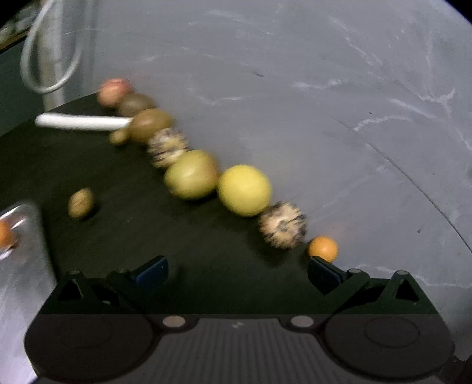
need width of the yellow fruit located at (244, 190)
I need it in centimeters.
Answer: I'd estimate 6.0 cm.
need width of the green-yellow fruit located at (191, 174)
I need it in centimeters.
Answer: I'd estimate 6.1 cm.
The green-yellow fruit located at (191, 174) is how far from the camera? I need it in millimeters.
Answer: Estimated at 222 mm.
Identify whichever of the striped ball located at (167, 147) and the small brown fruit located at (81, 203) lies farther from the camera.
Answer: The striped ball is the more distant one.
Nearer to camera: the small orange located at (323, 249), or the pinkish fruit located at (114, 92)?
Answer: The small orange is closest.
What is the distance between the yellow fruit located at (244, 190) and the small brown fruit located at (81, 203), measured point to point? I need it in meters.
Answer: That's roughly 0.175 m.
